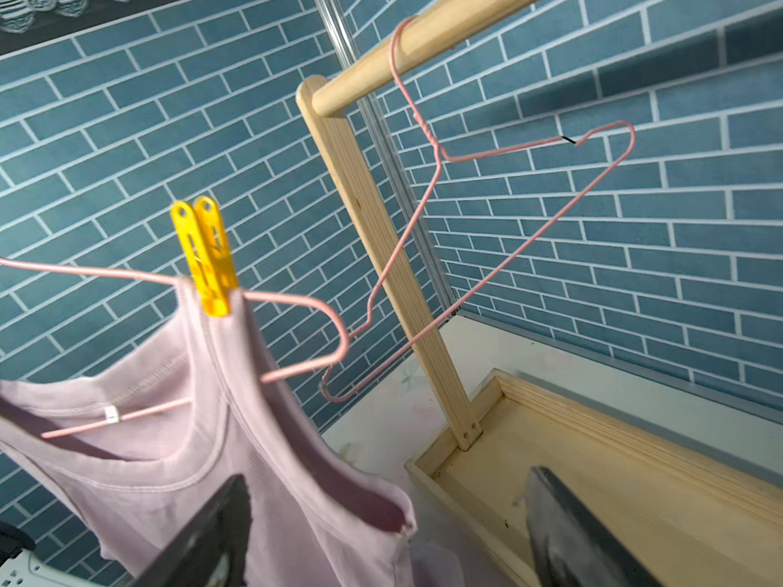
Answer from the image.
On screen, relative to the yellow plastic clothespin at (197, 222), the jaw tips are lower.
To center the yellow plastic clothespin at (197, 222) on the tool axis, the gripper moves 9.0cm left and 2.6cm up.
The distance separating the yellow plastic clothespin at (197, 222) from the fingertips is 14.4cm.
